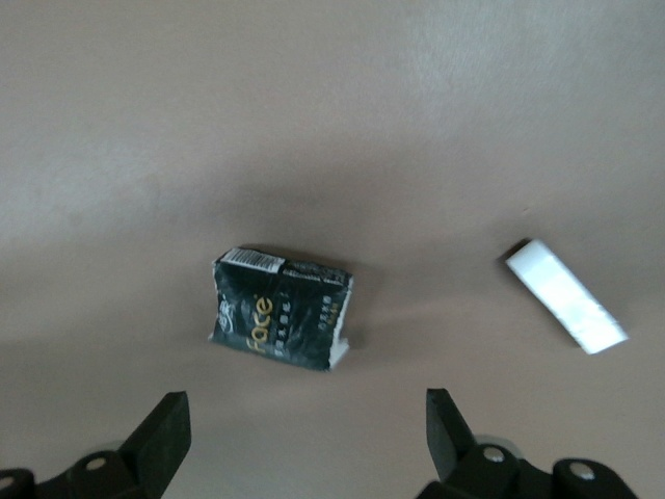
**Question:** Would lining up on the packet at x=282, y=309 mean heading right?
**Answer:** No.

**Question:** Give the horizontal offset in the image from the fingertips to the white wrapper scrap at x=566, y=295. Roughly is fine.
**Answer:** Right by 0.13 meters.

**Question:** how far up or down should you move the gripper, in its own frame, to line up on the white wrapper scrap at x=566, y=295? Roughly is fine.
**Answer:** Up by 0.03 meters.

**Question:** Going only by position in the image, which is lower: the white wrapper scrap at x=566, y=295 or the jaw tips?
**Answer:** The jaw tips.

